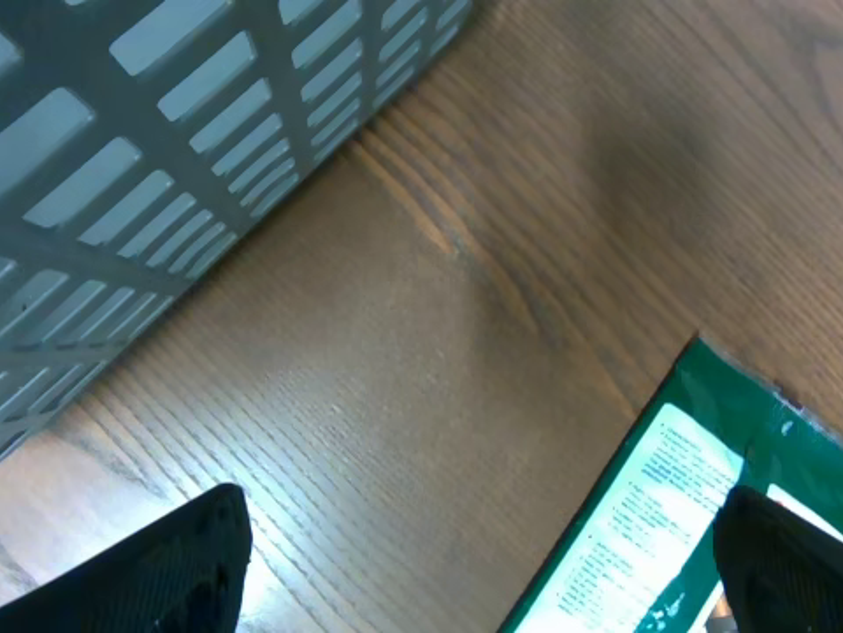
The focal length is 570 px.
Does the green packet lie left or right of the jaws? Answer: right
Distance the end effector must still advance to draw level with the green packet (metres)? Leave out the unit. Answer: 0.127
